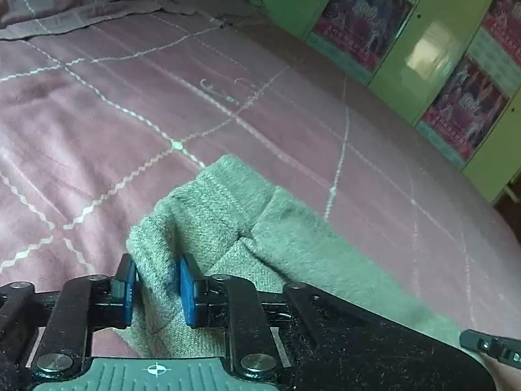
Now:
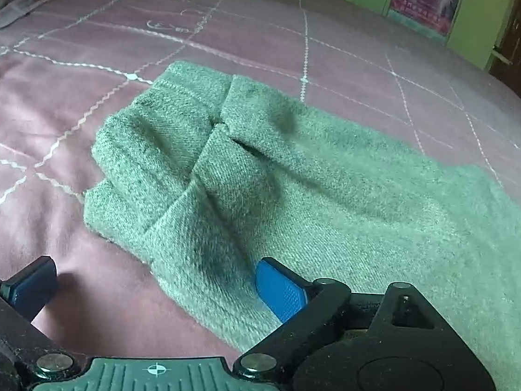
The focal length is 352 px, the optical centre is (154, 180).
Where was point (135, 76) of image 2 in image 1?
[180, 146]
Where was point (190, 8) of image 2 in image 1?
[245, 76]
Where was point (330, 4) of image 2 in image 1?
[370, 105]
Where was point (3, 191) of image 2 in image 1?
[27, 245]
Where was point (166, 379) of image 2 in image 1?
on the gripper
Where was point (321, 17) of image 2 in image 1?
[361, 121]
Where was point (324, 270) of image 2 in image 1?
out of view
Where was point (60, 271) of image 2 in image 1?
hidden
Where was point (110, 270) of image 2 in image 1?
hidden
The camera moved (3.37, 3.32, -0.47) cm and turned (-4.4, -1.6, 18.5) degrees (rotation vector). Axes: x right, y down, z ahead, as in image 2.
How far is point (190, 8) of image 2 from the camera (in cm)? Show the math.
Match in image 1: (245, 76)
Lens distortion: too large to triangulate
Depth by eye ~ 49.9 cm
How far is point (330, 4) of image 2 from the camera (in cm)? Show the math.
Match in image 1: (370, 105)
Lens distortion: too large to triangulate
Depth by eye ~ 81.1 cm
